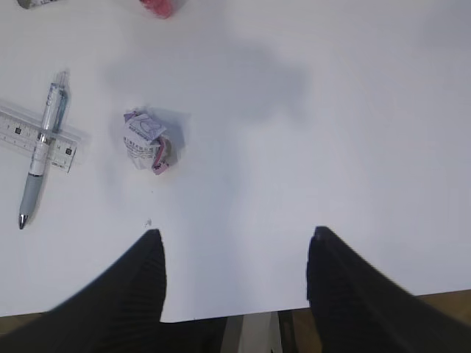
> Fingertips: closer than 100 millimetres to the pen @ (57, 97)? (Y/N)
N
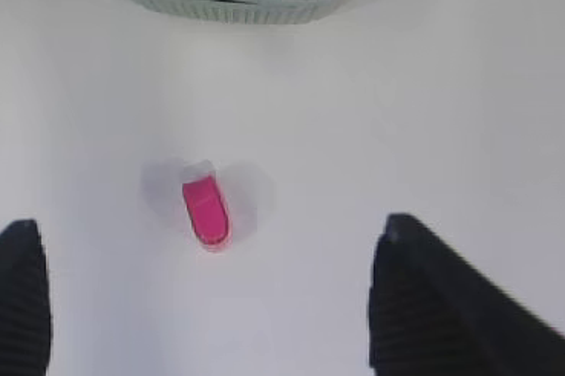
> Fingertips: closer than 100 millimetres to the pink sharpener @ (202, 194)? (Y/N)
N
